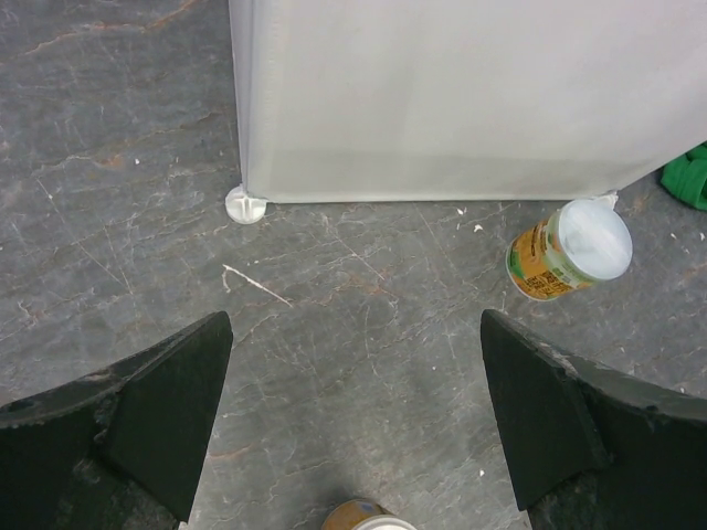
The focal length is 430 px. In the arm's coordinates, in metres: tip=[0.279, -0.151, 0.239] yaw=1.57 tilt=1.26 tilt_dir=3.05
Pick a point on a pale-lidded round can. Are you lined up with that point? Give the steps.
Pale-lidded round can: pixel (580, 247)
Where the gripper would land if lowered straight down: (284, 384)
Gap right in the image ≈ 0.236 m
Gap up in the image ≈ 0.108 m
Image right, in the arm's axes = (cos(yaw), sin(yaw)) = (cos(1.57), sin(1.57)) = (0.001, 1.000)
Image up, in the arm's axes = (-sin(yaw), cos(yaw)) = (-1.000, 0.001)
Move = gap right × image right + gap up × image up = 0.236 × (0.001, 1.000) + 0.108 × (-1.000, 0.001) = (-0.108, 0.236) m
New position = tip + move = (0.279, -0.151) + (-0.108, 0.236) = (0.171, 0.085) m
Distance to move = √((-0.108)² + 0.236²) = 0.260 m
Lined up (within 0.02 m)? 0.260 ≥ 0.02, so no
